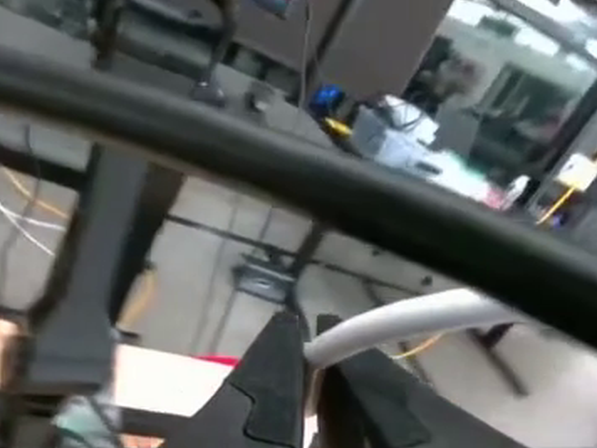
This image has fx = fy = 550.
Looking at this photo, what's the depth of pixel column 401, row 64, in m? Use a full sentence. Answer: Along the camera's viewing axis, pixel column 401, row 64 is 3.416 meters out.
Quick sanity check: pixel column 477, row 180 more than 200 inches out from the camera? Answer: No
